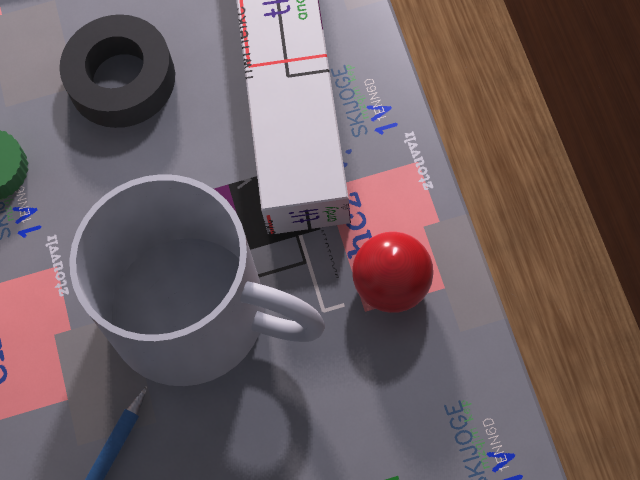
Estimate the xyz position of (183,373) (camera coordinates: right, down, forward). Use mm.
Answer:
(-65, 64, 575)

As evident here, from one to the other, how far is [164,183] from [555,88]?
1103 millimetres

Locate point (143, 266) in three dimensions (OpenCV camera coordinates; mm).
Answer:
(-91, 14, 616)

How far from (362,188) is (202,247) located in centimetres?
8.9

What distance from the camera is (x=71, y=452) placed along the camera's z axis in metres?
0.586

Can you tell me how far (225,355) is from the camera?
57.5 cm

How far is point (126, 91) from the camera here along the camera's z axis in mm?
638

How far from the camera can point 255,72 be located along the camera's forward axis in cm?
62.1

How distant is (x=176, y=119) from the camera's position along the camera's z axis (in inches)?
25.64

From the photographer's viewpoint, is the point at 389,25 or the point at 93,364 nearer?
the point at 93,364

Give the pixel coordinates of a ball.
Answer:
(392,272)

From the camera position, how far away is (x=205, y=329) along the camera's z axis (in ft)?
1.742

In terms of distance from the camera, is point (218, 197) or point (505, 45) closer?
point (218, 197)

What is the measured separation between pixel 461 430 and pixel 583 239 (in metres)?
1.031

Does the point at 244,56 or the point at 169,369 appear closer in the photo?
the point at 169,369

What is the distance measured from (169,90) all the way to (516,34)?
3.655 feet

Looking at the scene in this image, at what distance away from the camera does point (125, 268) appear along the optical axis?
61.4 cm

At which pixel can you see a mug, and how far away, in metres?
(175, 279), 0.612 metres

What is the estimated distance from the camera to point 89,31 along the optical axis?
2.143 feet
